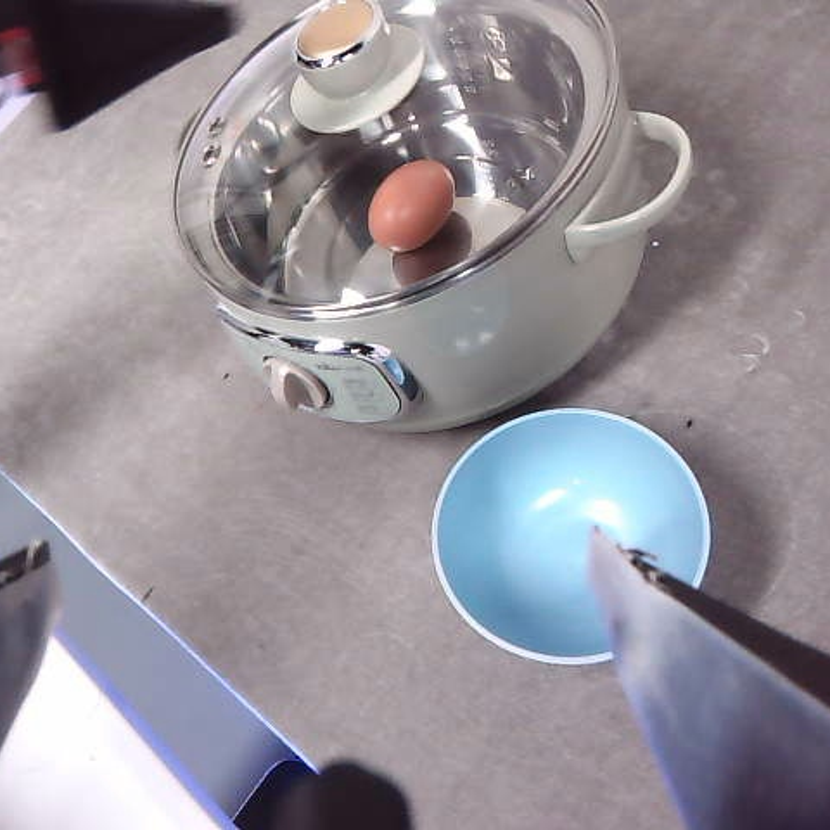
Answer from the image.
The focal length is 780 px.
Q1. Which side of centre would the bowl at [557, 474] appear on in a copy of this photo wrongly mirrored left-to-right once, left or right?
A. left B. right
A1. A.

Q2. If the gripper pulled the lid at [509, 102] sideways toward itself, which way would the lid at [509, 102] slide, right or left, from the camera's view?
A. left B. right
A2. A.

